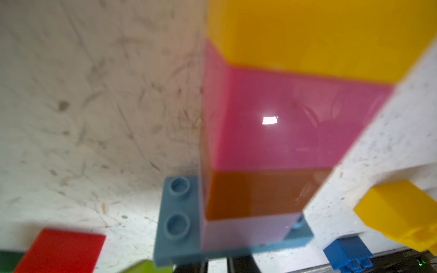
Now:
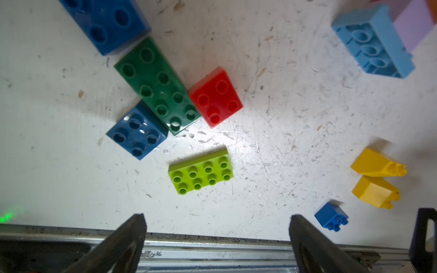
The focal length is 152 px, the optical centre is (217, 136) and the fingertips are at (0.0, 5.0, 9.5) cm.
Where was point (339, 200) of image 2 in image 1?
[354, 233]
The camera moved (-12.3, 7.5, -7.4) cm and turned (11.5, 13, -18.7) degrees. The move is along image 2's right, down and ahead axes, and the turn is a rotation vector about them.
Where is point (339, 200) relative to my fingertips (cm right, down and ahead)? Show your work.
In image 1: (354, 233)
Lens distortion: small
With the camera's turn undone = (354, 233) rotated by (-11.5, -13, 18.7) degrees = (278, 300)
Parallax in y = 300 − 200 = 100 px
Pixels from centre = 300 − 136 = 164 px
Depth = (focal length × move down − pixels from centre × move ahead) / parallax = (152 × 7.5 − 164 × (-7.4)) / 100 = (1140 − (-1213.6)) / 100 = 2353.6 / 100 = 23.5 cm
Right of the camera ≈ 18.8 cm
Down from the camera ≈ 9.3 cm
From the fingertips = (right, down, depth) − fingertips = (18.8, 9.3, 23.5) − (0.0, 5.0, 9.5) = (18.8, 4.3, 14.0) cm
Between the fingers? no
